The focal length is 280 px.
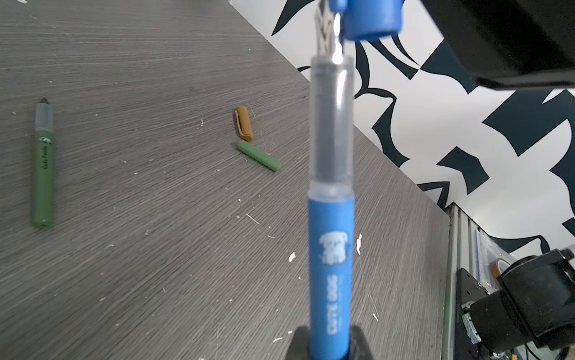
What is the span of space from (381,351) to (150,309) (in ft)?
0.729

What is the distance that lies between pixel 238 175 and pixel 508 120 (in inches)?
21.22

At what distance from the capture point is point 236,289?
25.0 centimetres

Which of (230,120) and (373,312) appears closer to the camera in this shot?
(373,312)

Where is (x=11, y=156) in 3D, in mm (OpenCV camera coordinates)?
(-203, -16, 238)

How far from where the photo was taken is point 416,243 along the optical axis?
443mm

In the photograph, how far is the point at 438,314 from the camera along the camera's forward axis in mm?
358

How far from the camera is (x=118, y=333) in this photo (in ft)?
0.641

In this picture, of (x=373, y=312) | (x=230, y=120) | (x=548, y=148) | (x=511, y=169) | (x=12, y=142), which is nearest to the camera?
(x=12, y=142)

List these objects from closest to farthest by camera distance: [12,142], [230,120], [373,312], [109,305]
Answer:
1. [109,305]
2. [12,142]
3. [373,312]
4. [230,120]

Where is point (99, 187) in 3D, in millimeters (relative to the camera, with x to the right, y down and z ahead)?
(-153, 6, 253)

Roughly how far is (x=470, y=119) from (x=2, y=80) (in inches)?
26.93

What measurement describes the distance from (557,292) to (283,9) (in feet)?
2.310

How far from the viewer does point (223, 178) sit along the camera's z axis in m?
0.325

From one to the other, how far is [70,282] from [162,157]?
0.433 ft

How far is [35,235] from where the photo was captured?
0.692ft

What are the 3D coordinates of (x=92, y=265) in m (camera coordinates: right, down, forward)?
(-0.134, 0.057, 0.214)

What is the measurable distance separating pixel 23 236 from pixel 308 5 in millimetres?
636

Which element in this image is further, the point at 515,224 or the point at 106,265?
the point at 515,224

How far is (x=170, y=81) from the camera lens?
0.390 meters

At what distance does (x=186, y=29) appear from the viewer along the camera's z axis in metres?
0.503

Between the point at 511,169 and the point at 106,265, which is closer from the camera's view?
the point at 106,265

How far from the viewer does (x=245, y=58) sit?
54.7cm
